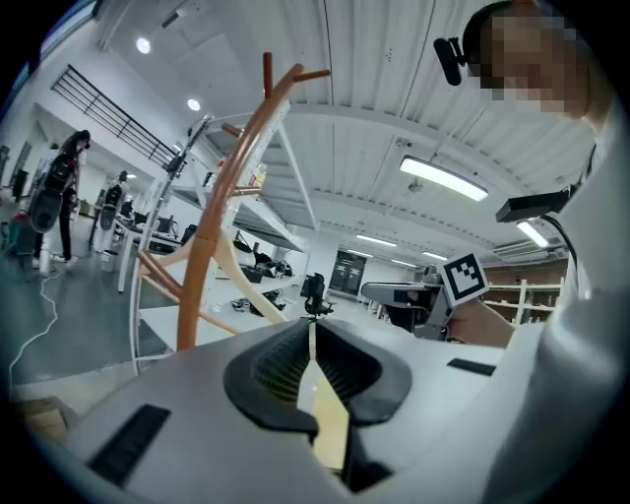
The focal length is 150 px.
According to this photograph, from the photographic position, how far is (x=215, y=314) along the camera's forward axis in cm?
99.7

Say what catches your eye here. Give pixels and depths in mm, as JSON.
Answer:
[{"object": "rack", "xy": [209, 236], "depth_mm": 186}]

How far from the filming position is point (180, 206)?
3.761m

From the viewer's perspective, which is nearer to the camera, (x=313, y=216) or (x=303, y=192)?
(x=303, y=192)

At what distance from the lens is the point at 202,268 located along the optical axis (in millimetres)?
183

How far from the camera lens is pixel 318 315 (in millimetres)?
3206

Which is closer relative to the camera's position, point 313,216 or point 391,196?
point 313,216

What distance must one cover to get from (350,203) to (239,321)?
301.1 centimetres

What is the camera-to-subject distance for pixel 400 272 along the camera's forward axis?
455.0 centimetres

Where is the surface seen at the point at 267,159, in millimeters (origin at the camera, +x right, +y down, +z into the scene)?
(-321, -627, 913)

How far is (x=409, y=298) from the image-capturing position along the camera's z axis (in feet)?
0.635

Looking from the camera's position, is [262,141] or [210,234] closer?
[210,234]

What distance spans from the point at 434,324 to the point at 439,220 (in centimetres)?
389.8

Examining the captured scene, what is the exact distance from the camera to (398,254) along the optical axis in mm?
4435

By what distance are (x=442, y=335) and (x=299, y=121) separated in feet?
7.388

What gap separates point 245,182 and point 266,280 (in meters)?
0.867

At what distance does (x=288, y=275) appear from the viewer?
6.722 ft

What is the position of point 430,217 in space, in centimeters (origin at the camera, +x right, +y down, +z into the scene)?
(264.6, -75.4, 281.2)
